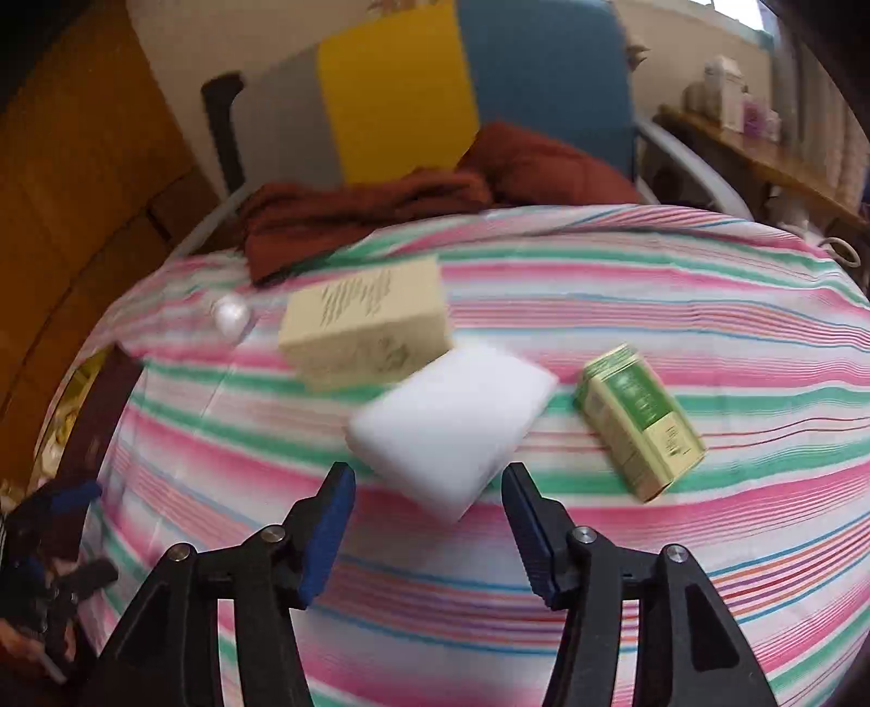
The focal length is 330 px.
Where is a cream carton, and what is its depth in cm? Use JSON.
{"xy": [370, 327], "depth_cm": 16.7}
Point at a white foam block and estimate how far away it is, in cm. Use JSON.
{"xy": [452, 419], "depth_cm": 12.3}
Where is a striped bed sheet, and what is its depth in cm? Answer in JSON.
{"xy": [653, 305], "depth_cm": 18.9}
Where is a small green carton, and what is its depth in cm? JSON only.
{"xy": [637, 419], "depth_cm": 12.6}
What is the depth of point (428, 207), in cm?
27.7
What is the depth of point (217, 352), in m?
0.266
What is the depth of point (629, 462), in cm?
13.0
